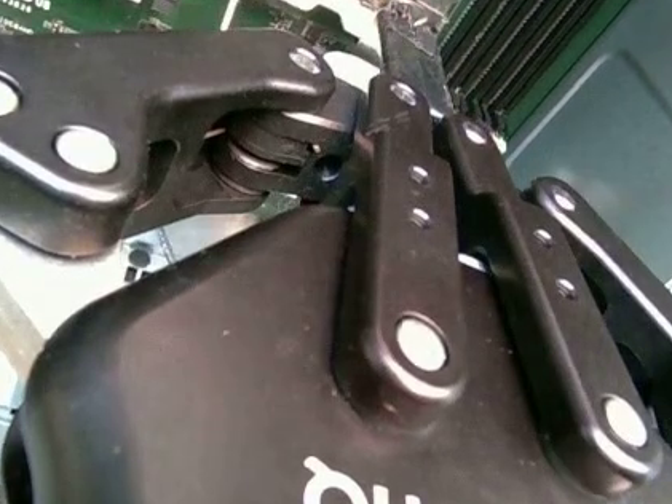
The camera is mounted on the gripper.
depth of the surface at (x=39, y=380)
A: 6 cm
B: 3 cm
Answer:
A
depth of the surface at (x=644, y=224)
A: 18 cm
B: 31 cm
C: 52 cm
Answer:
A
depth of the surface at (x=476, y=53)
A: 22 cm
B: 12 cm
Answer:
A
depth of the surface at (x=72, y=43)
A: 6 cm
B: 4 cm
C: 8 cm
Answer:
C
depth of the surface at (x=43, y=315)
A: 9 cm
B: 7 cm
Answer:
B
